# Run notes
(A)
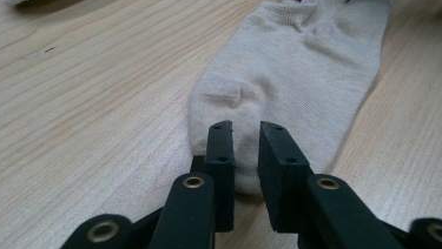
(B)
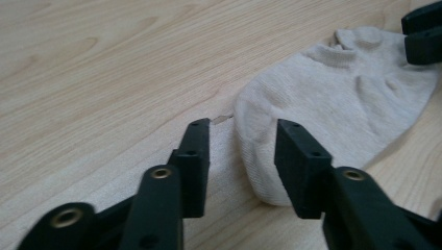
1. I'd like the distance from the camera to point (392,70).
165 millimeters
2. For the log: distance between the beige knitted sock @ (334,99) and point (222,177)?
83 millimeters
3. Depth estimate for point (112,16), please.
187 millimeters
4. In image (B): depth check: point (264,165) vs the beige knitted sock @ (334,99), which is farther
the beige knitted sock @ (334,99)
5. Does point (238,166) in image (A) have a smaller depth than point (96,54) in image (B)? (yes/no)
yes
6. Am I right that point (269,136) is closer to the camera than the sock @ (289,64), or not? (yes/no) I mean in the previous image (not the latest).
yes
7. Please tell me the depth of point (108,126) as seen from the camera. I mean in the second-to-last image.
122 millimeters
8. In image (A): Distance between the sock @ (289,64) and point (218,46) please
44 millimeters
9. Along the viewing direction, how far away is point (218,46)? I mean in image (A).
157 millimeters
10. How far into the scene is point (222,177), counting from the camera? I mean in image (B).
121 millimeters
